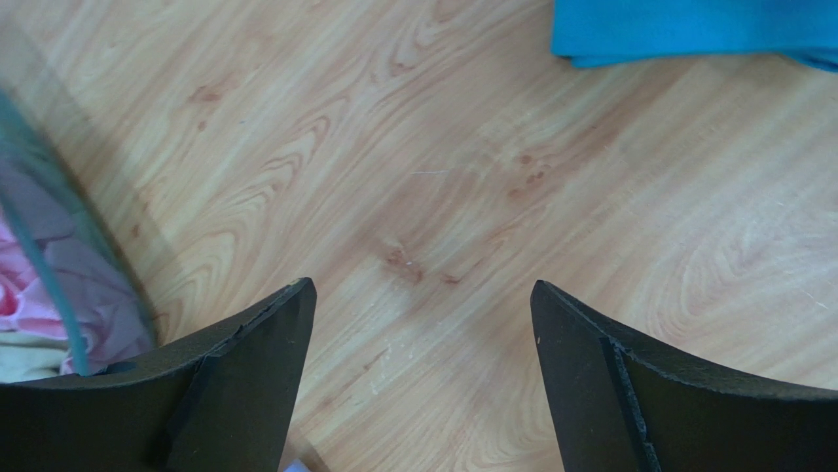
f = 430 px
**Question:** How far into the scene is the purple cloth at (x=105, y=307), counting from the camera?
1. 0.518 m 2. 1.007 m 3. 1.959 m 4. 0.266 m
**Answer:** 4

